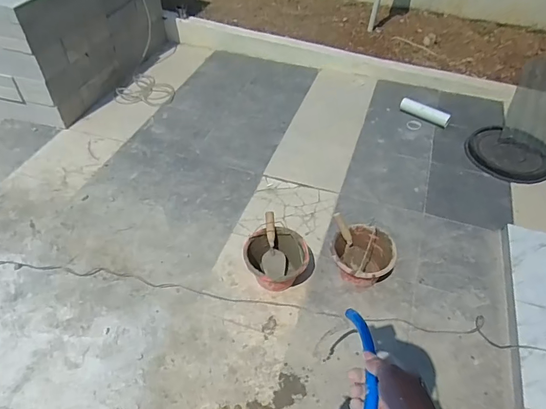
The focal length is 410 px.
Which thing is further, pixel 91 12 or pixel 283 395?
pixel 91 12

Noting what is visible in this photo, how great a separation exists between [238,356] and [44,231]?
1.028m

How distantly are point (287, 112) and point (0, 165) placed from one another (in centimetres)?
153.0

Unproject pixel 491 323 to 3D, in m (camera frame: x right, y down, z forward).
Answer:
(0.811, 0.444, 1.510)

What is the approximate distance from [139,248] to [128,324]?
319 millimetres

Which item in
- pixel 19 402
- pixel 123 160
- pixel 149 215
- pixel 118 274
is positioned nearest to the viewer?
pixel 19 402

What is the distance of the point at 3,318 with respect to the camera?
1.486 meters

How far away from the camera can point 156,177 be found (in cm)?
200.6

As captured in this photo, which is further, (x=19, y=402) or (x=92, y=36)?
(x=92, y=36)

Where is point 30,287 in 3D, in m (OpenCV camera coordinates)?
(-0.939, 0.320, 1.573)

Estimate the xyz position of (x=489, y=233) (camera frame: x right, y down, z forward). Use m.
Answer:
(0.967, 0.129, 1.817)

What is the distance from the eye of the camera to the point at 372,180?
2138 millimetres

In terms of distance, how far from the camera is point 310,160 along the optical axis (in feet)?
6.945

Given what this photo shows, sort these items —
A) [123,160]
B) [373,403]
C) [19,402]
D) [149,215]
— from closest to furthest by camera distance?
[373,403], [19,402], [149,215], [123,160]

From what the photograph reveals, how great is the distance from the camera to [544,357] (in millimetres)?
1385

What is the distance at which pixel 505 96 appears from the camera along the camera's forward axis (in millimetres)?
2416

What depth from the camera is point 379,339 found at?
4.762 feet

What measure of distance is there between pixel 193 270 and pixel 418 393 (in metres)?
1.270

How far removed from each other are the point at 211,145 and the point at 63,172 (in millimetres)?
738

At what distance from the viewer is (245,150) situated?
212.2 cm

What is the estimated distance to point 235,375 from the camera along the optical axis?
1.372 metres

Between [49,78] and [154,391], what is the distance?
1620 millimetres

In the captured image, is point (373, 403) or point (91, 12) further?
point (91, 12)
